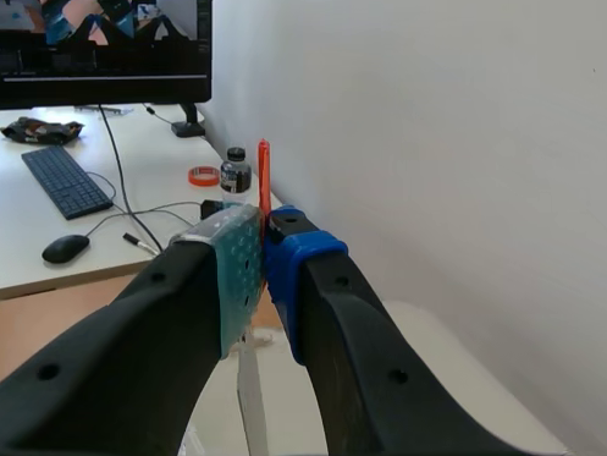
Q: Could you estimate how far the keyboard located at (65, 179) is from the camera? Answer in a sentence.
A: The camera's distance to the keyboard located at (65, 179) comes out to 4 feet.
Q: How far off is the mouse located at (67, 248) from whoever took this picture? Tell me briefly.
A: The depth of the mouse located at (67, 248) is 3 feet.
Q: Which is farther away in this picture, the white wall located at (462, 105) or the side table located at (23, 265)? Answer in a sentence.
A: Comparing the side table located at (23, 265) and the white wall located at (462, 105), the more distant object is the side table.
